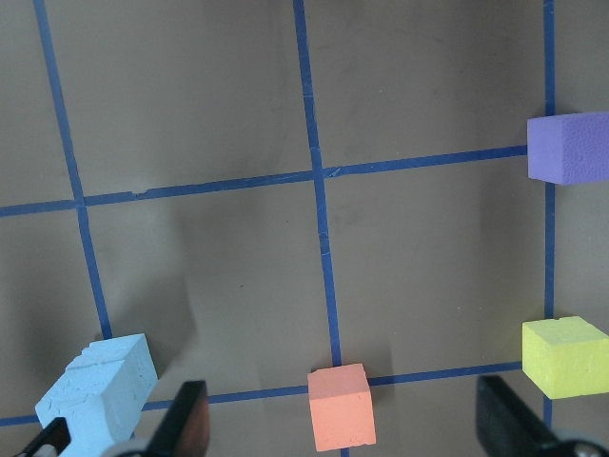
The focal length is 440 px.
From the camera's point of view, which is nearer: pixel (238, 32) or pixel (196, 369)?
pixel (238, 32)
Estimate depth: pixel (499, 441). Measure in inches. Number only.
5.0
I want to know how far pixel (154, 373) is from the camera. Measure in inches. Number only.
19.0
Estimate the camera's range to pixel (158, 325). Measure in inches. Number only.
18.8
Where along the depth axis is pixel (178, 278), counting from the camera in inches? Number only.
18.4
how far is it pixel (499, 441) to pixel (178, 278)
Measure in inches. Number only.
15.4
